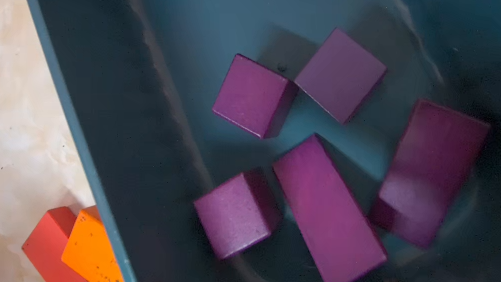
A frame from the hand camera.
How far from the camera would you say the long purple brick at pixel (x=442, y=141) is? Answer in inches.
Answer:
5.6
